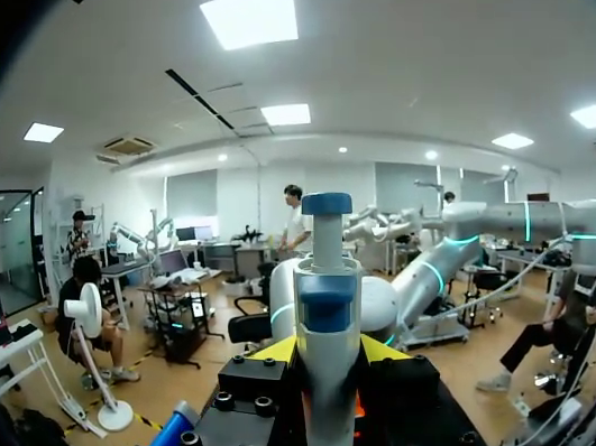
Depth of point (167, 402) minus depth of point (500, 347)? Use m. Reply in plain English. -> Roughly -0.26 m.
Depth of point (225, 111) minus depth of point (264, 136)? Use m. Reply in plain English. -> Roughly -1.00 m.
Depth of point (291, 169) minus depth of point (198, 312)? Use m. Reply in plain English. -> Roughly 2.59 m.
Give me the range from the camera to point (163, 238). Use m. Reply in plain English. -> Its depth is about 3.77 m.
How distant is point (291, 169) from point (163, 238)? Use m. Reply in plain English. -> The distance is about 2.97 m.
